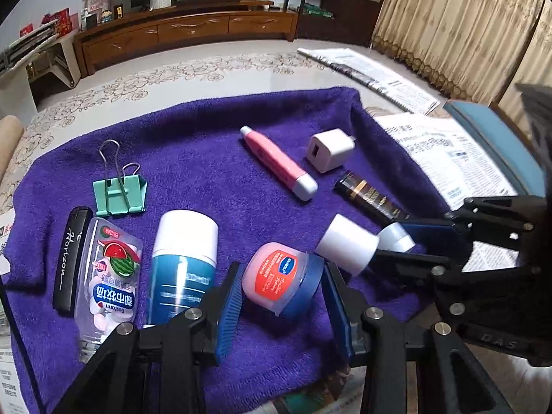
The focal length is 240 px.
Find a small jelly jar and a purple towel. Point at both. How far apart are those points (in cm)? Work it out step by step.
Small jelly jar: at (281, 281), depth ≈ 10.1 cm
Purple towel: at (209, 156), depth ≈ 18.5 cm
Difference in the image plane ≈ 9.6 cm
Depth difference = 18.5 - 10.1 = 8.4 cm
Distance = √(difference in the image plane² + depth difference²) = √(9.6² + 8.4²) = 12.8 cm
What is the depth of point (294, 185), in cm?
16.9
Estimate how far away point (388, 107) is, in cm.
31.0
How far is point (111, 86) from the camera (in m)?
0.256
